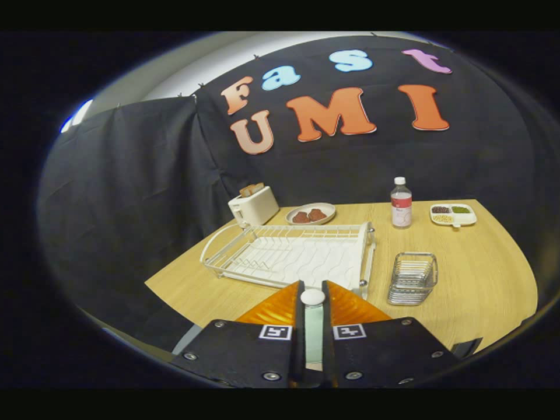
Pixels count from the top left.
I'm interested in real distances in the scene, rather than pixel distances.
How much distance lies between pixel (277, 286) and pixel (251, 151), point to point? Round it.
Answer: 29 inches
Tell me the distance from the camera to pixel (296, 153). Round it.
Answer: 32 inches
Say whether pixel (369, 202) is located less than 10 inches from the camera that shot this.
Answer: No
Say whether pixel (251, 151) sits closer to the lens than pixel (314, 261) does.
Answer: No
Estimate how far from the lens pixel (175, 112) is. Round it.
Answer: 35 inches
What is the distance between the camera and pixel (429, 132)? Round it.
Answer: 19 inches
